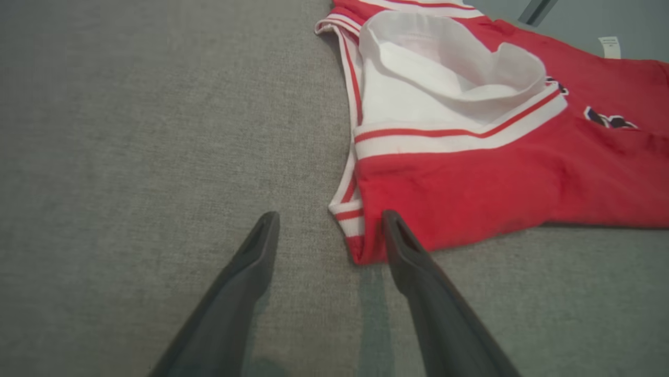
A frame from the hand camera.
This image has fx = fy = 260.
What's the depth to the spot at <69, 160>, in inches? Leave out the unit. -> 4.2
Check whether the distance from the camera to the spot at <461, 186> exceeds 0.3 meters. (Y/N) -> N.
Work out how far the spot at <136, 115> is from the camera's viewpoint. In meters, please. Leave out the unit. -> 0.124
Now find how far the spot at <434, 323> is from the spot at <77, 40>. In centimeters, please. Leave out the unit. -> 23.0
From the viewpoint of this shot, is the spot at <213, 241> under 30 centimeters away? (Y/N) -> Y.
